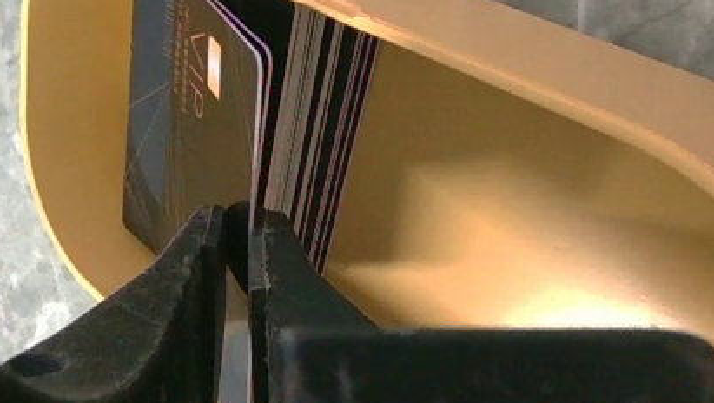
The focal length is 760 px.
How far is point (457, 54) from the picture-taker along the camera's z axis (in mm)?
109

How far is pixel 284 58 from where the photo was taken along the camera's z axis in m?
0.14

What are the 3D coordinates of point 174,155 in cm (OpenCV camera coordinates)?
(-4.4, -1.1, 17.9)

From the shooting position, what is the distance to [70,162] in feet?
0.68

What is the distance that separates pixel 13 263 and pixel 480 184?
260 mm

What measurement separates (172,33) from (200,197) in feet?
0.12

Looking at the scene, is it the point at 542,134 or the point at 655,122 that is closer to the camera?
the point at 655,122

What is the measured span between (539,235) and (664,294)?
0.96 inches

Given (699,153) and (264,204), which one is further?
(264,204)

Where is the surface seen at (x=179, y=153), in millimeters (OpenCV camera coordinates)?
(-42, -11, 176)

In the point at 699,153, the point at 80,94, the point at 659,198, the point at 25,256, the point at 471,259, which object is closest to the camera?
the point at 699,153

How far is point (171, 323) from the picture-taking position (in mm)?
90

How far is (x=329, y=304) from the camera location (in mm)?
96

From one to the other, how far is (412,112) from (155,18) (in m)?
0.07

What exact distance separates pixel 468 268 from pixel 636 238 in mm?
37

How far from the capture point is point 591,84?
0.354 ft

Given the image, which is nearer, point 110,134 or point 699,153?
point 699,153

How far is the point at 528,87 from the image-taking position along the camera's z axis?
0.339 ft

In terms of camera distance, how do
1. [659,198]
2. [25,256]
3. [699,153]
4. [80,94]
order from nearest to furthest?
[699,153], [659,198], [80,94], [25,256]

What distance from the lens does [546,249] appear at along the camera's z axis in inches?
6.10

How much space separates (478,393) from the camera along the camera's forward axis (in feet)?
0.11

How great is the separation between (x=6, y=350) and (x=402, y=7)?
327 mm

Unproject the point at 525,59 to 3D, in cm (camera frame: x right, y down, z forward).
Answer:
(2.4, -2.1, 11.2)
